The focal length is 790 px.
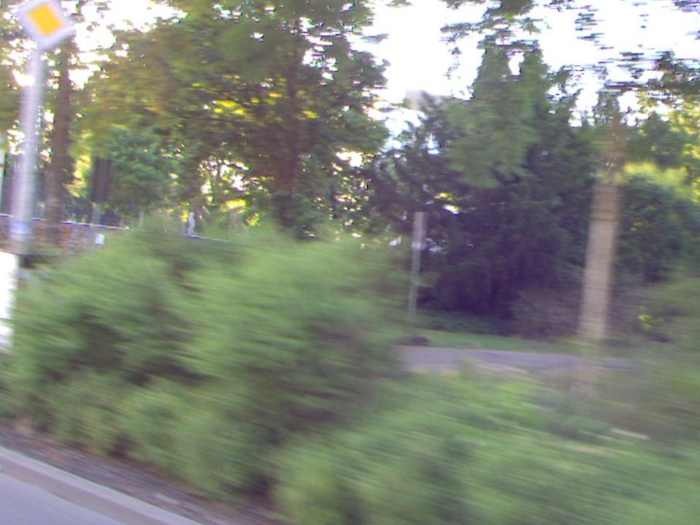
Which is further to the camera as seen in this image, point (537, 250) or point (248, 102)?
point (537, 250)

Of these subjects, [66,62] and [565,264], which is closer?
[66,62]

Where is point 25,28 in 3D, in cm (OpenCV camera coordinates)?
(-283, -200, 782)

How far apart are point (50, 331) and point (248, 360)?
7.44 ft

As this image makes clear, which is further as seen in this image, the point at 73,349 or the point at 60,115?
the point at 60,115

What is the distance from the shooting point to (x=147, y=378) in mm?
6388

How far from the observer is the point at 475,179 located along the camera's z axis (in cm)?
1329

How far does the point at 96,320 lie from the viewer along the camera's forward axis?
6324 millimetres

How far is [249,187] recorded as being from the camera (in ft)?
73.5

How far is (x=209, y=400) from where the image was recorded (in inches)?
208

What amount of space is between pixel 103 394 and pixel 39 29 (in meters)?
3.67

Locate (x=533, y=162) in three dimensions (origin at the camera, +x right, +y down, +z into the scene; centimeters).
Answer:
(612, -318, 2562)

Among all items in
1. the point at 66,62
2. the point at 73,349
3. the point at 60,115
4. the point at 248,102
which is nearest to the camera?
the point at 73,349

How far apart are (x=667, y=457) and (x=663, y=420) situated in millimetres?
754

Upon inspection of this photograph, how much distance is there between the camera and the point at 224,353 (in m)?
4.90

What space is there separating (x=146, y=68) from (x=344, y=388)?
7.16 m

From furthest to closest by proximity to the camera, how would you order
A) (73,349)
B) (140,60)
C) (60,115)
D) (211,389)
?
(60,115) → (140,60) → (73,349) → (211,389)

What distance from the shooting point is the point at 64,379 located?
21.6 feet

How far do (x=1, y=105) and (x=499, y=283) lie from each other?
64.8 ft

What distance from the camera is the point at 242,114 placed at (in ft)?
74.3

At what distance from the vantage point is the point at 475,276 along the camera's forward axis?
80.7 feet

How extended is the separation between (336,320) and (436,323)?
18.9 meters

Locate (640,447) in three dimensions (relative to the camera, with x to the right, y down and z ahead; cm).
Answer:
(157, 97, 403)
